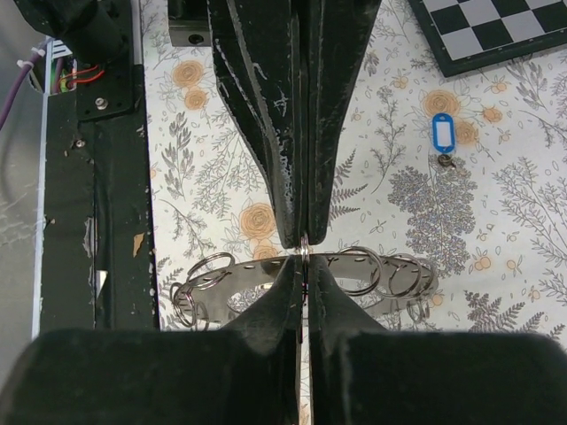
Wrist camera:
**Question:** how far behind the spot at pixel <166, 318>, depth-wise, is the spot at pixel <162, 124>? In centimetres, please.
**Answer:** By about 7.4 cm.

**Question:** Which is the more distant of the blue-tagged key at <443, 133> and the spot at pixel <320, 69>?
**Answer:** The blue-tagged key at <443, 133>.

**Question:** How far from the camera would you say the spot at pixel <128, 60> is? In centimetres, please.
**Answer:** About 48.7 cm.

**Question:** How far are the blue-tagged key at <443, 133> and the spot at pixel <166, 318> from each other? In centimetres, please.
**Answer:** Just about 34.5 cm.

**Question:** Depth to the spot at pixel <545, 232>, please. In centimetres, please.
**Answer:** Its depth is about 35.5 cm.

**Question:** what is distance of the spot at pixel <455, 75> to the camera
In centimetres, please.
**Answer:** It's about 42.4 cm away.

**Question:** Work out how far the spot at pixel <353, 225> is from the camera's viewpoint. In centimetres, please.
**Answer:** Looks like 38.7 cm.

